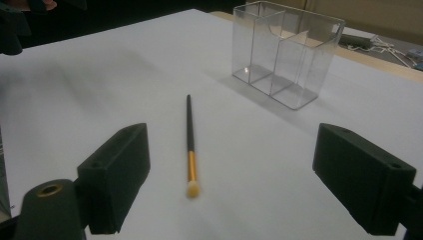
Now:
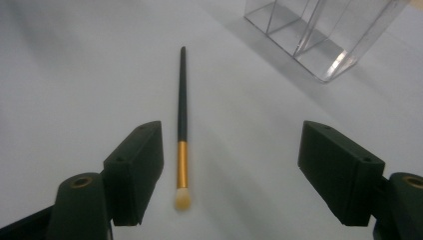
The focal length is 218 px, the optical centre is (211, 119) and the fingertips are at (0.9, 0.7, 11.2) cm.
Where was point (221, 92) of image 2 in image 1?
[219, 121]
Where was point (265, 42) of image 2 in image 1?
[249, 88]
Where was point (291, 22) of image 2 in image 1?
[266, 75]
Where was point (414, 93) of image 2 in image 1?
[367, 113]
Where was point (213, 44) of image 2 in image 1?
[210, 92]
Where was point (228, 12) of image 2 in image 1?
[220, 72]
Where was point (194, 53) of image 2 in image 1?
[196, 98]
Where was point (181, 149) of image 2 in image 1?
[190, 156]
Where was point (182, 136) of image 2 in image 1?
[191, 148]
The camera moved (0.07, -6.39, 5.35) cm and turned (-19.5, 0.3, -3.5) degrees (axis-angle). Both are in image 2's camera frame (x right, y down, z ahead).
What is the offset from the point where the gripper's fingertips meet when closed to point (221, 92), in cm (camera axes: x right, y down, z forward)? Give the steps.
Same point in image 1: (219, 121)
Lens distortion: small
Corrected for the turn = (219, 121) rotated by (19.5, -0.3, 3.5) degrees = (220, 45)
Shift in y = 45 - 92 = -47 px
Pixels from centre = 45 - 119 = -74 px
Depth = (focal length * move down - pixels from centre * move ahead) / shift = (218 * (-6.39) - (-74) * 5.35) / (-47) = (-1393.02 - (-395.9)) / (-47) = -997.12 / (-47) = 21.2 cm
Right of the camera = (x - centre x) * depth / focal length = (221 - 211) * 21.2 / 218 = 1.0 cm
Down from the camera = (y - centre y) * depth / focal length = (92 - 119) * 21.2 / 218 = -2.6 cm
Offset = (right, down, depth) - fingertips = (1.0, -2.6, 21.2) - (0.9, 0.7, 11.2) = (0.1, -3.3, 10.0) cm
Would closing now pinch that exact spot? no
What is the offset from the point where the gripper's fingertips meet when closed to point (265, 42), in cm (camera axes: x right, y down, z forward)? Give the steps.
Same point in image 1: (249, 88)
Lens distortion: small
Corrected for the turn = (249, 88) rotated by (19.5, -0.3, 3.5) degrees = (257, 8)
Shift in y = 8 - 42 = -34 px
Pixels from centre = 8 - 119 = -111 px
Depth = (focal length * move down - pixels from centre * move ahead) / shift = (218 * (-6.39) - (-111) * 5.35) / (-34) = (-1393.02 - (-593.85)) / (-34) = -799.17 / (-34) = 23.5 cm
Right of the camera = (x - centre x) * depth / focal length = (265 - 211) * 23.5 / 218 = 5.8 cm
Down from the camera = (y - centre y) * depth / focal length = (42 - 119) * 23.5 / 218 = -8.3 cm
Offset = (right, down, depth) - fingertips = (5.8, -8.3, 23.5) - (0.9, 0.7, 11.2) = (4.9, -9.0, 12.3) cm
Would closing now pinch that exact spot? no
